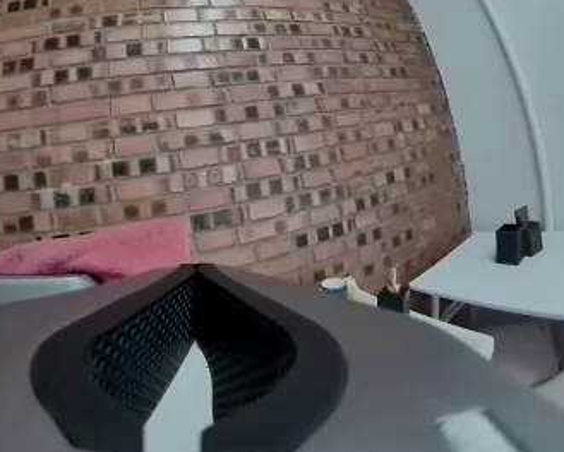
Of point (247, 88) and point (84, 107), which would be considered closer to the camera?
point (84, 107)

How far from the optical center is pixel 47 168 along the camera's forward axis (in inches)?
19.88

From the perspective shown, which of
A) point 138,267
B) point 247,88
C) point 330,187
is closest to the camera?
point 138,267

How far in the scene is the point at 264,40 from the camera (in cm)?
74.0

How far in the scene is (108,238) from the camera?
0.150 m

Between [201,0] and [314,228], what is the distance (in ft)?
2.845

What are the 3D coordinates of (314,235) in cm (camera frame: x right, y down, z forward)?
(10.5, 3.1, 89.6)

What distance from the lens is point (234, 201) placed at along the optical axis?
2.486 feet

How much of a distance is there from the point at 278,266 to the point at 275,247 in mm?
61

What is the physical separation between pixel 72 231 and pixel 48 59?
531 mm

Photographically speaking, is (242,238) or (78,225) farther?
(242,238)

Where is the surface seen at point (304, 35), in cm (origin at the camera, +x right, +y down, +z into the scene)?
(12.4, -68.4, 80.8)

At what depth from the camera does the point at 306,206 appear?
2.850 feet

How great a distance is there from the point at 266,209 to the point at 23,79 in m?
0.853

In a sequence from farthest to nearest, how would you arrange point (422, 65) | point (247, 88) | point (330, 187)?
point (422, 65)
point (330, 187)
point (247, 88)

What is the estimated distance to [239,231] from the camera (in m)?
0.777

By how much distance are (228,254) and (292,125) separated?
1.481 feet

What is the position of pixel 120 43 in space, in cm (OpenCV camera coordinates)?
(-46.1, -52.4, 53.1)

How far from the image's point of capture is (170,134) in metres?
0.647

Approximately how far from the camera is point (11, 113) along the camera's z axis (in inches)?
16.60

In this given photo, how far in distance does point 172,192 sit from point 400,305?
0.633 metres

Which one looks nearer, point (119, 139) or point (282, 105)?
point (119, 139)

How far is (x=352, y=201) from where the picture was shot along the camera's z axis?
0.953 meters
